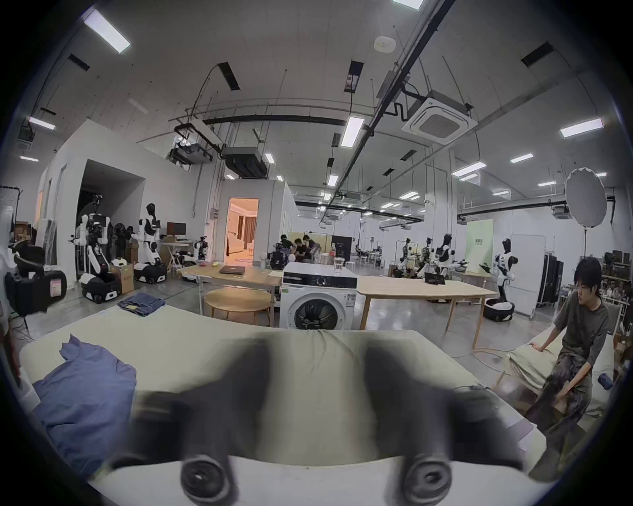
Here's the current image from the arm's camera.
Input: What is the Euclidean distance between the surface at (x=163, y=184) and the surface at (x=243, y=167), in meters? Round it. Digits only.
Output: 2.50
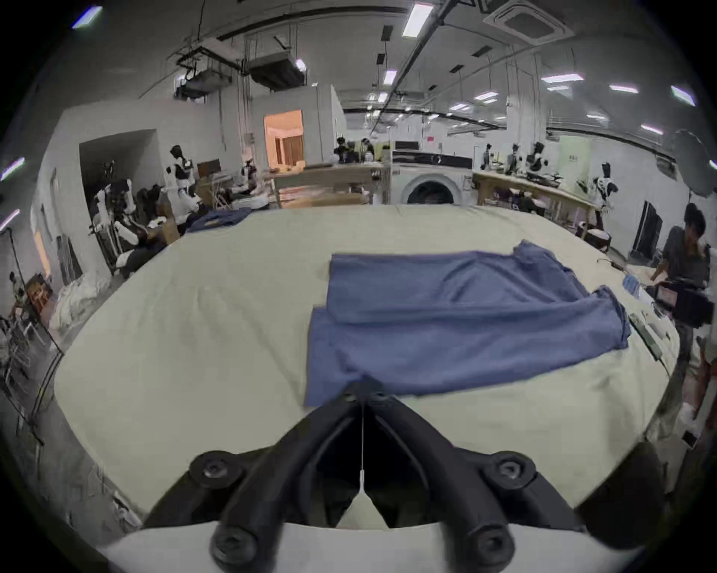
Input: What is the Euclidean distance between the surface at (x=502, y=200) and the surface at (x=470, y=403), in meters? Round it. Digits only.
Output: 5.55
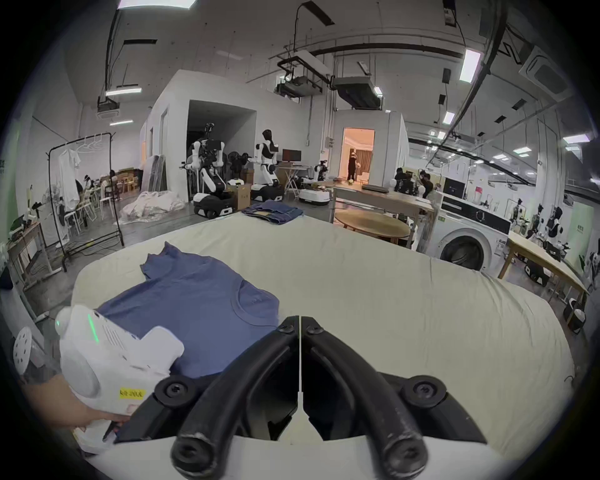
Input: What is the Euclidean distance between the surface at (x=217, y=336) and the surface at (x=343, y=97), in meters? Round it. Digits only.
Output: 6.00
